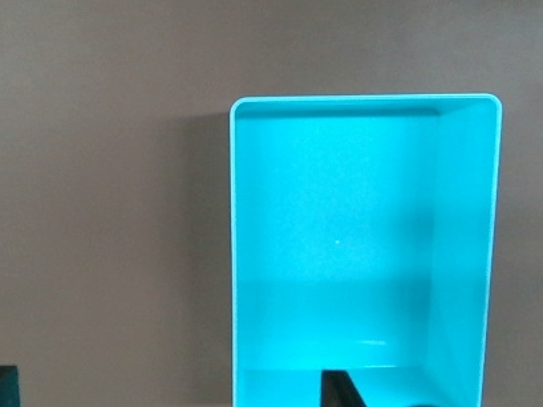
Say whether the arm needs to shift left or right to align with the box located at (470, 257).
Answer:
Right.
If the hand keeps moving straight where it points, how far until the fingertips are level with the box? Use cm.
Answer:
32.0 cm.
